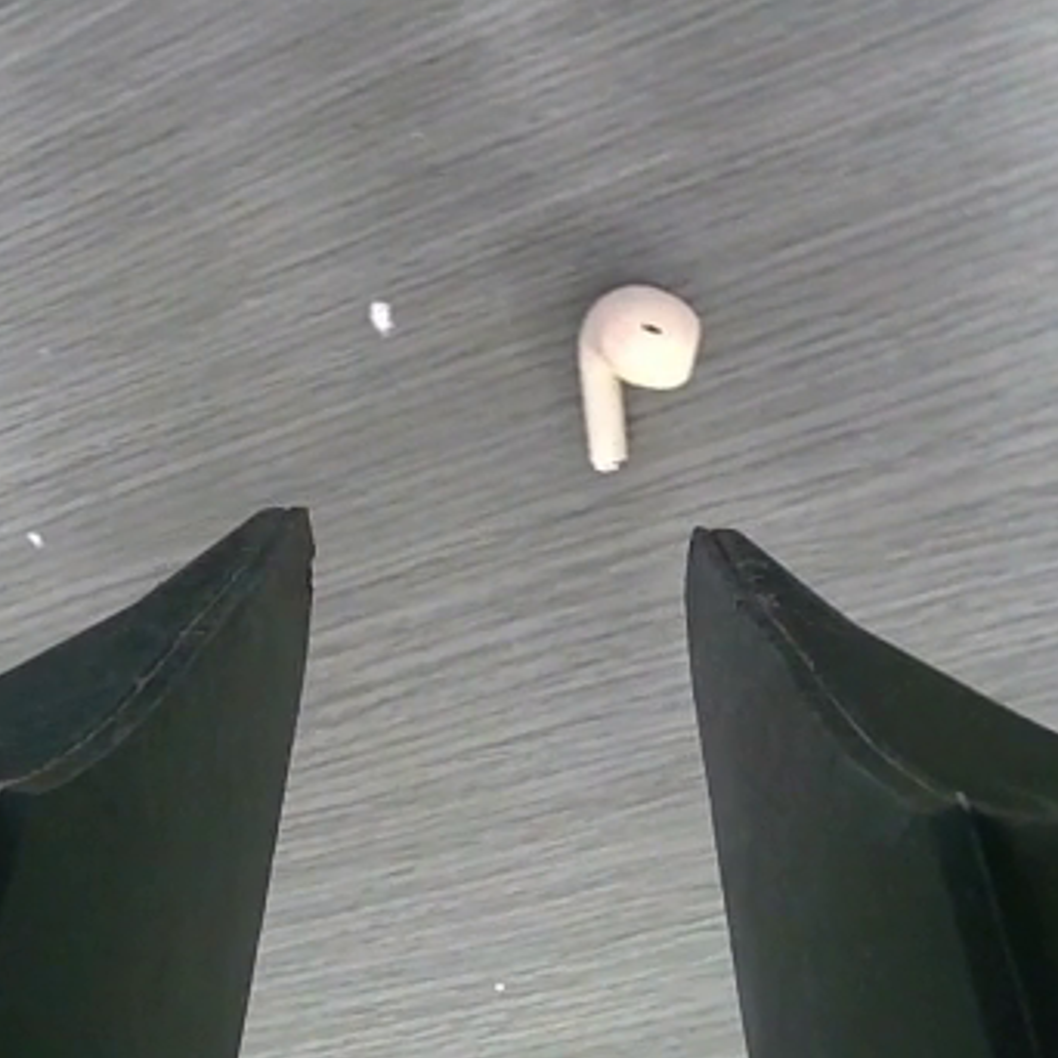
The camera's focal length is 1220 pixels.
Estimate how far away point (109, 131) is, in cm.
19.8
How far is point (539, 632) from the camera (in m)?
0.213
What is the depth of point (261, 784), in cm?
12.3
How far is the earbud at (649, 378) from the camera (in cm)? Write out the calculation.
Actual size: about 1.6 cm
Opposite edges: (583, 378), (688, 378)
Size in the image = 688 - 583 = 105 px
Distance = focal length * actual size / size in the image = 1220 * 1.6 / 105 = 18.6 cm
